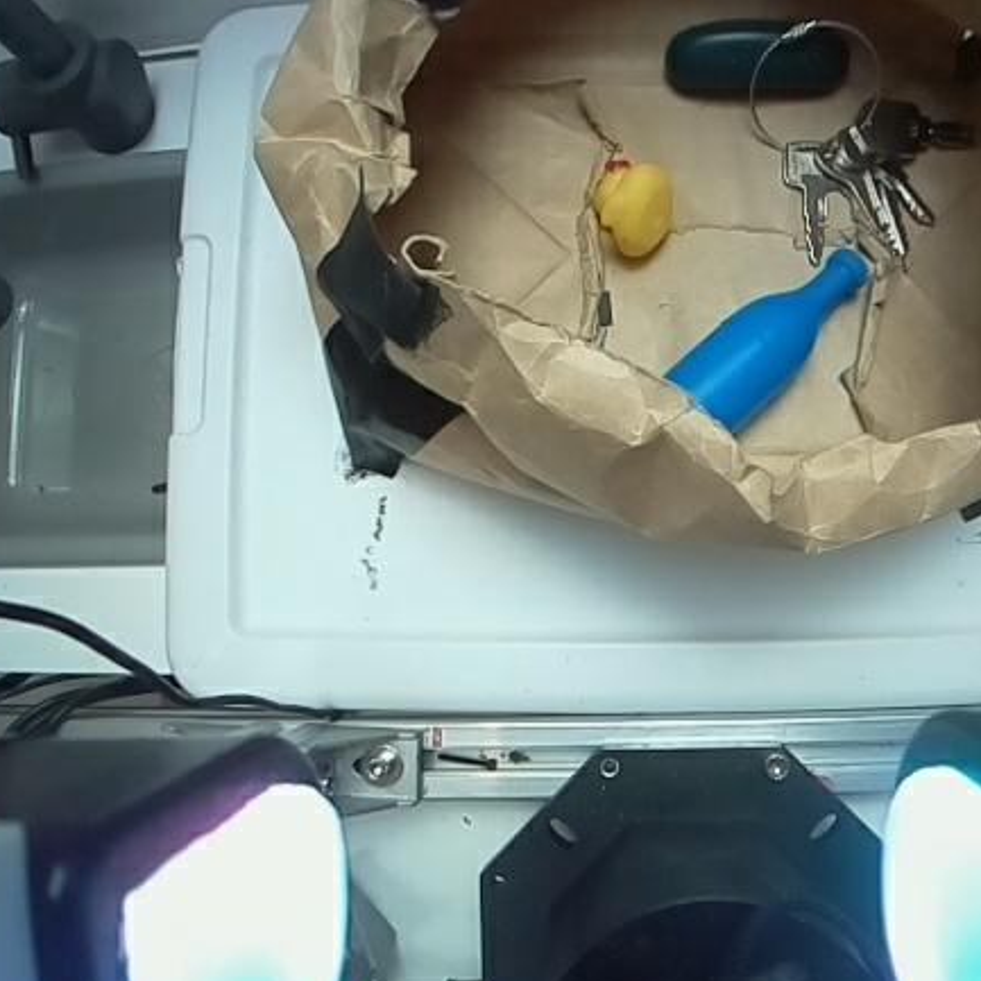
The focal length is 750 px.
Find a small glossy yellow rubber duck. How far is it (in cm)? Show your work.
Location: (630, 198)
Opposite edges: (632, 166), (632, 257)
Size in pixels = 257 - 166 = 91 px
True size ≈ 3.3 cm
Distance = focal length * true size / size in pixels = 750 * 3.3 / 91 = 27.2 cm
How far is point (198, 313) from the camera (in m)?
0.29
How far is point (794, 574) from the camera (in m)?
0.28
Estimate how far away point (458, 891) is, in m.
0.28
